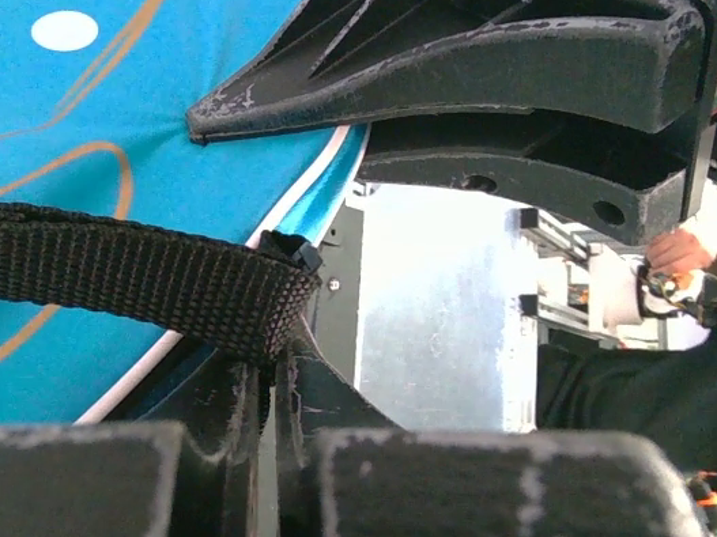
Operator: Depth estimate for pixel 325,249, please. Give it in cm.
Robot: Roughly 46.4 centimeters
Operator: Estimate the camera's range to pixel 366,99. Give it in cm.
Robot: Roughly 13.2 centimeters
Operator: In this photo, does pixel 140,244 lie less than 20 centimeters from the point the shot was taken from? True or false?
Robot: True
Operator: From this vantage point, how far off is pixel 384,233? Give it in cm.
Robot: Roughly 54.1 centimeters
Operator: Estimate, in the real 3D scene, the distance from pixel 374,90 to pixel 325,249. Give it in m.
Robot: Roughly 0.337 meters
